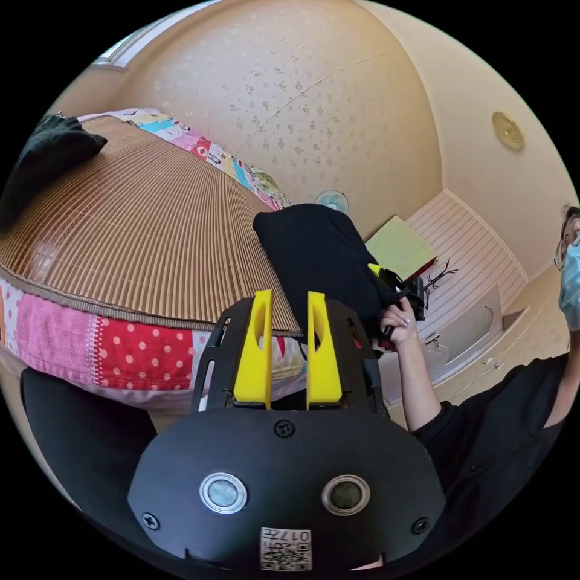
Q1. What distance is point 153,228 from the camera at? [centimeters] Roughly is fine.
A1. 25

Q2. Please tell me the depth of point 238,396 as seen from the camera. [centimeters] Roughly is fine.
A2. 6

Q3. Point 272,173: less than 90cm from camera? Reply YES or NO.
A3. NO

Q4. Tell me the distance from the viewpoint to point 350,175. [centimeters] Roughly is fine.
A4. 170

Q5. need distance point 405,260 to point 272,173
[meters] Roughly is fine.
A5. 2.13

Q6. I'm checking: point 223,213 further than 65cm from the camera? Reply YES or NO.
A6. NO

